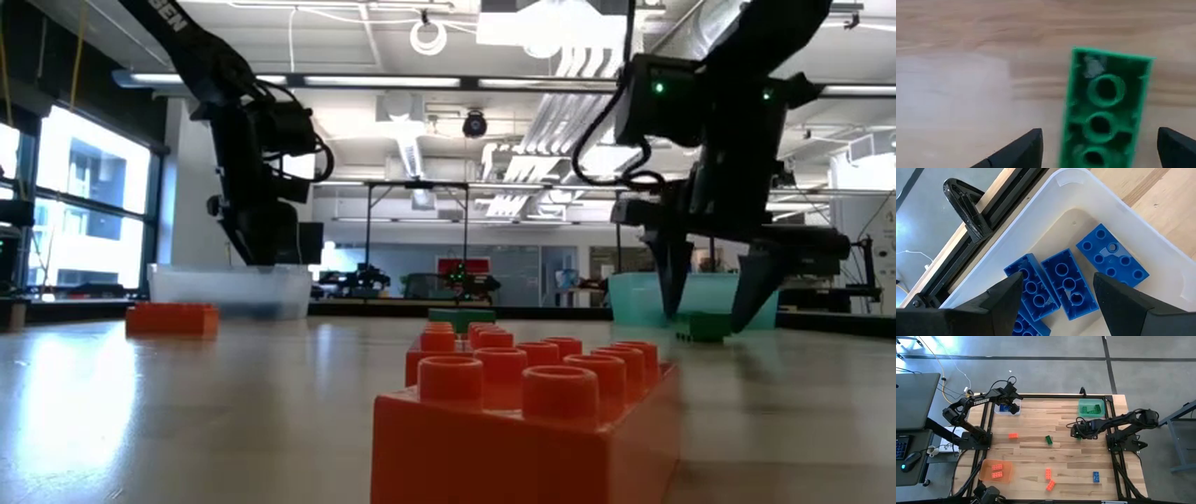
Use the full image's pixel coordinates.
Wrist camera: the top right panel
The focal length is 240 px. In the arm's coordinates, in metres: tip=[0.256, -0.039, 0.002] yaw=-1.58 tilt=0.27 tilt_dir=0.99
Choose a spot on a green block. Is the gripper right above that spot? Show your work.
Green block: at (1101, 122)
Spot straight below the gripper: (1102, 136)
Offset right in the picture: about -0.001 m
Offset up in the picture: about 0.006 m
Picture right, in the arm's axes = (cos(yaw), sin(yaw)) = (cos(-1.58), sin(-1.58)) = (-0.009, -1.000)
Picture up, in the arm's axes = (-sin(yaw), cos(yaw)) = (1.000, -0.009)
Move = offset right * picture right + offset up * picture up = -0.001 * (-0.009, -1.000) + 0.006 * (1.000, -0.009) = (0.006, 0.001) m
Goal = tip + move = (0.256, -0.039) + (0.006, 0.001) = (0.262, -0.038) m
Length of the move = sqrt(0.006^2 + 0.001^2) = 0.006 m
Lined up (within 0.02 m)? 0.006 < 0.02, so yes
